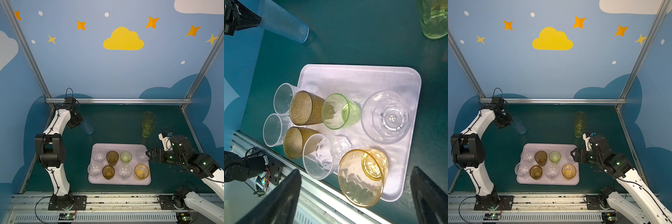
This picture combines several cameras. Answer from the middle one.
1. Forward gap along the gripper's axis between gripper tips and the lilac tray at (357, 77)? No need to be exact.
Estimated 0.28 meters.
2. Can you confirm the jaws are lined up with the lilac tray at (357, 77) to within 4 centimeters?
Yes
